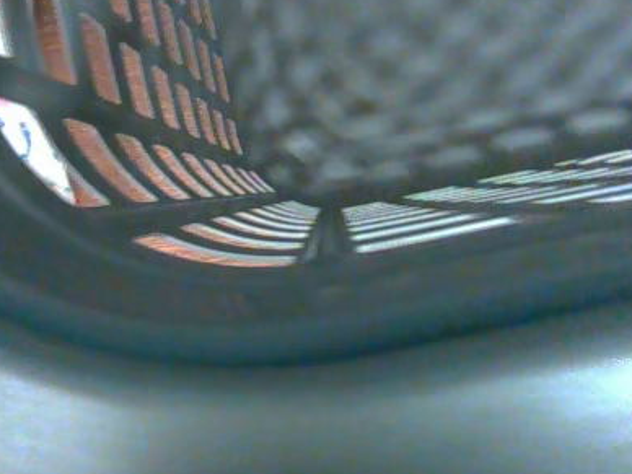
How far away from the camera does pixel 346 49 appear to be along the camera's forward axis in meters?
0.292

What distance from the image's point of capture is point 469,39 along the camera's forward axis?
29.0cm

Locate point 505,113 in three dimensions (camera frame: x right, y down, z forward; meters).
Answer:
(0.099, -0.065, 0.289)

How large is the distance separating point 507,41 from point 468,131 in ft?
0.170

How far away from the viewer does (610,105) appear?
11.31 inches

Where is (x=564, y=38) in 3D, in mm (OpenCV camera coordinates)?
(129, -104, 289)

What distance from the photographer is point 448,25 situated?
0.291 metres

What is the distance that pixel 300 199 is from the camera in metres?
0.292

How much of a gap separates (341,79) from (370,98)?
0.019 meters

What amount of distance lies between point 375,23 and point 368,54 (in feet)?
0.057

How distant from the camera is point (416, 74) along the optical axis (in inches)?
11.46

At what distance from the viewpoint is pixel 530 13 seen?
29.0 centimetres

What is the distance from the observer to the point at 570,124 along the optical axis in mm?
288

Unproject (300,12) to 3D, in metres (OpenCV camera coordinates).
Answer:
(-0.009, -0.126, 0.293)

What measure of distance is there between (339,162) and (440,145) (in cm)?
5.4

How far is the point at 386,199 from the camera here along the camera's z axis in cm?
29.1
